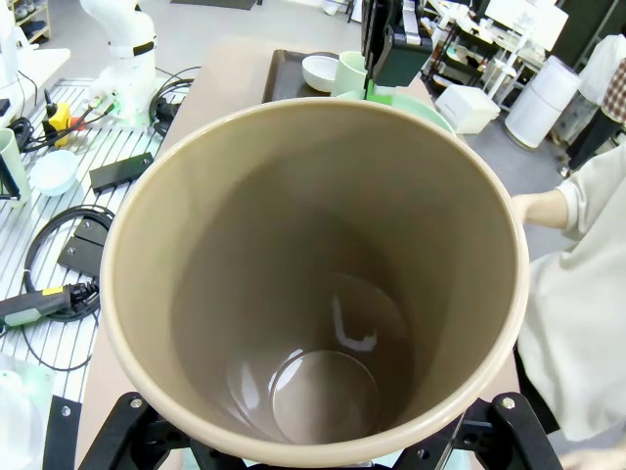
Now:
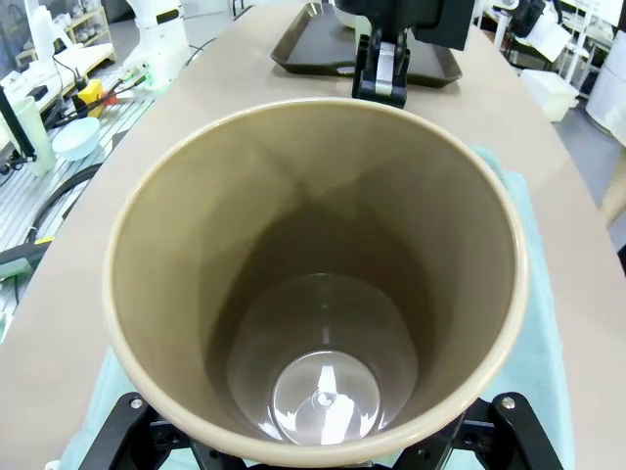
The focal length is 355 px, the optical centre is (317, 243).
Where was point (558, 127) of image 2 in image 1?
[476, 139]
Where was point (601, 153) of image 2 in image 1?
[514, 166]
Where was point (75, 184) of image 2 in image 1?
[60, 223]
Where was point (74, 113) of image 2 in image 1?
[43, 137]
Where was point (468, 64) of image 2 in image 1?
hidden
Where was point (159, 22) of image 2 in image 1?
[135, 54]
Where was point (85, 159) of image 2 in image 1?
[63, 195]
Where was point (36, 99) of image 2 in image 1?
[0, 115]
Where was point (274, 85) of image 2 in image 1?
hidden
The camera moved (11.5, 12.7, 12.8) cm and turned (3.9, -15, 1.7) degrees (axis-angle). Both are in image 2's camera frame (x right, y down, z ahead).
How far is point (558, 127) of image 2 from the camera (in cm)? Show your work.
Match in image 1: (476, 139)
Lens distortion: too large to triangulate
Depth by eye ≈ 203.6 cm
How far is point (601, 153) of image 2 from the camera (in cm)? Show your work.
Match in image 1: (514, 166)
Lens distortion: too large to triangulate
Depth by eye ≈ 188.5 cm
